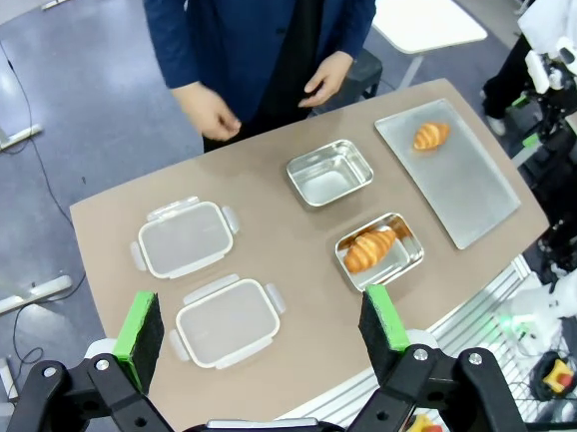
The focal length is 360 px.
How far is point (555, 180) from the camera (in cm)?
184.6
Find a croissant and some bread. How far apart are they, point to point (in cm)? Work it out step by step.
Croissant: pixel (431, 135), depth ≈ 89.3 cm
Bread: pixel (373, 244), depth ≈ 73.4 cm
Difference in the image plane ≈ 34.8 cm
Depth difference = 89.3 − 73.4 = 15.9 cm
Straight-line distance = √(difference in the image plane² + depth difference²) = √(34.8² + 15.9²) = 38.3 cm
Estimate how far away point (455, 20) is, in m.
1.279
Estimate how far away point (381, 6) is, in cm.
124.1
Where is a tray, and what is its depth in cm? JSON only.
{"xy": [457, 177], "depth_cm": 89.4}
